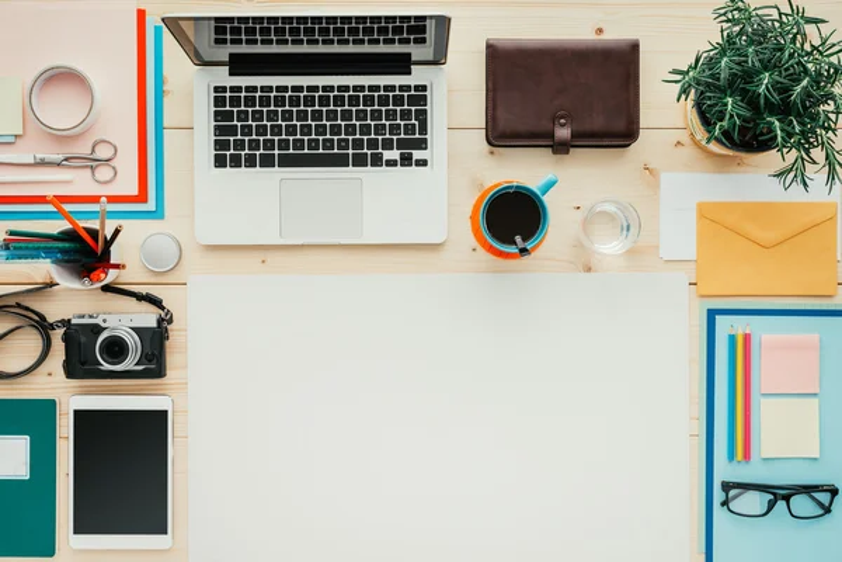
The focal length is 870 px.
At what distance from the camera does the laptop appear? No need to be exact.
roughly 1122mm
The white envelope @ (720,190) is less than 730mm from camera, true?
no
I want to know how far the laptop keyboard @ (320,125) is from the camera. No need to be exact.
roughly 1123mm
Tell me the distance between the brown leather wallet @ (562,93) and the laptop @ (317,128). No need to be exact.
roughly 315mm
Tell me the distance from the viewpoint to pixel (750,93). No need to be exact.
roughly 1018mm
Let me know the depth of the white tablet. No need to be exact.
roughly 1134mm
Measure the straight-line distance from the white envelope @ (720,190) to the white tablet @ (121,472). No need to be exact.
roughly 864mm
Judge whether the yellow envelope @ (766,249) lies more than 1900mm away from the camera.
no
